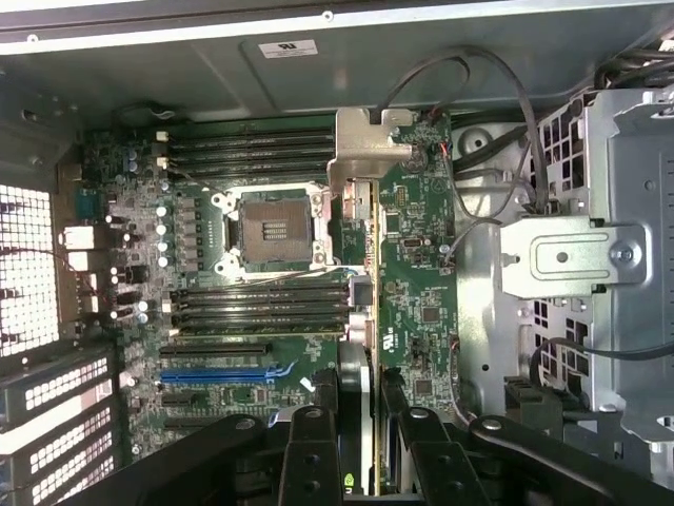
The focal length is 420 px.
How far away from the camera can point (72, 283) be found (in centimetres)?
33.0

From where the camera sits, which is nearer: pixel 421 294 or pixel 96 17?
pixel 96 17

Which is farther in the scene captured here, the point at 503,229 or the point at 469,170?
the point at 469,170

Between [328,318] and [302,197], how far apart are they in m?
0.10

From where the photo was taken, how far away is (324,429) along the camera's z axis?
0.10 m

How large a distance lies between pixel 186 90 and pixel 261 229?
0.12 meters

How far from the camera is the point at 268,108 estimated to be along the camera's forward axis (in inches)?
12.56

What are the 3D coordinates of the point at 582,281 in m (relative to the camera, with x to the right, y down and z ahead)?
(0.149, 0.014, 0.248)

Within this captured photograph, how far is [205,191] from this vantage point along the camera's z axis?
342mm

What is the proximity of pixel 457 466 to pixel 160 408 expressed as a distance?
333mm

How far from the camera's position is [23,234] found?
287 mm

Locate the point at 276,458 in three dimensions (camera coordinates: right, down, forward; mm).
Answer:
(-14, 47, 96)

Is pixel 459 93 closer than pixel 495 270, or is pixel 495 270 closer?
pixel 459 93

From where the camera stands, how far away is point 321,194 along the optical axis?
329 mm

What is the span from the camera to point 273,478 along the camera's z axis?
3.82 inches

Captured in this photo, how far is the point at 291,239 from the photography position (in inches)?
13.25

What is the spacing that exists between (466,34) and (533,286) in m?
0.15

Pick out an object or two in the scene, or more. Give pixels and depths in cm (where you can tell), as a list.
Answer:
- CPU socket (275,226): 33.7 cm
- gpu (371,317)
